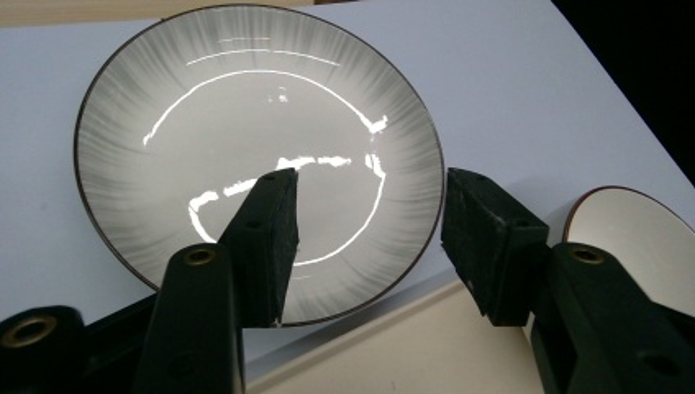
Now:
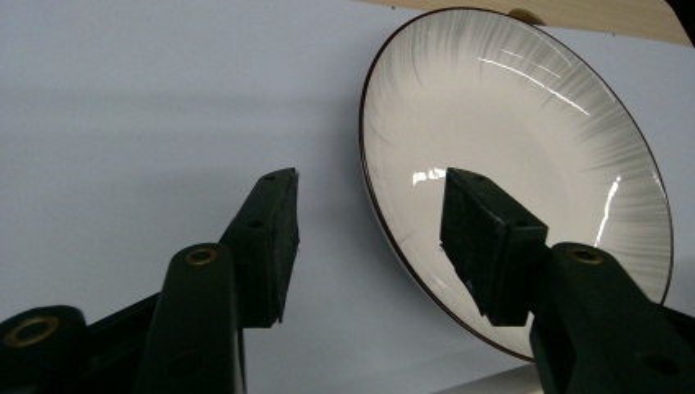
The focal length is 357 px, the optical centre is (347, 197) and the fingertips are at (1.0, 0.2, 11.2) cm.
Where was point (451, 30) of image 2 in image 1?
[202, 29]
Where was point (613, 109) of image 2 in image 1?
[386, 68]
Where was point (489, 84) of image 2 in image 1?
[267, 72]
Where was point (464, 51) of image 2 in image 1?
[229, 46]
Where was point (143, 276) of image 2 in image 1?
out of view
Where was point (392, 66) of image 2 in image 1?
[134, 79]
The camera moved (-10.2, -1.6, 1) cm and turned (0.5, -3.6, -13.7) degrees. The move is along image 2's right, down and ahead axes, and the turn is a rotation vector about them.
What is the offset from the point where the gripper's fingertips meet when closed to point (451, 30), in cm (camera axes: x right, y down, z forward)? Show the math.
In image 1: (202, 29)
Lens distortion: small
Corrected for the turn = (202, 29) rotated by (-0.5, 3.6, 13.7) degrees = (270, 10)
Parallax in x = 270 - 451 = -181 px
Pixels from centre = 270 - 347 = -77 px
Depth = (focal length * move right - pixels from centre * move ahead) / parallax = (357 * (-10.2) - (-77) * 1) / (-181) = (-3641.4 - (-77)) / (-181) = -3564.4 / (-181) = 19.7 cm
Right of the camera = (x - centre x) * depth / focal length = (451 - 347) * 19.7 / 357 = 5.7 cm
Down from the camera = (y - centre y) * depth / focal length = (30 - 197) * 19.7 / 357 = -9.2 cm
Offset = (right, down, depth) - fingertips = (5.7, -9.2, 19.7) - (1.0, 0.2, 11.2) = (4.7, -9.4, 8.5) cm
Between the fingers? no
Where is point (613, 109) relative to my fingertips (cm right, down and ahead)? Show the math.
In image 1: (386, 68)
Lens distortion: small
Corrected for the turn = (386, 68) rotated by (-0.5, 3.6, 13.7) degrees = (438, 86)
Parallax in x = 438 - 613 = -175 px
Pixels from centre = 438 - 347 = 91 px
Depth = (focal length * move right - pixels from centre * move ahead) / parallax = (357 * (-10.2) - 91 * 1) / (-175) = (-3641.4 - 91) / (-175) = -3732.4 / (-175) = 21.3 cm
Right of the camera: about 16.1 cm
Down from the camera: about -5.3 cm
Offset = (right, down, depth) - fingertips = (16.1, -5.3, 21.3) - (1.0, 0.2, 11.2) = (15.1, -5.5, 10.1) cm
Between the fingers? no
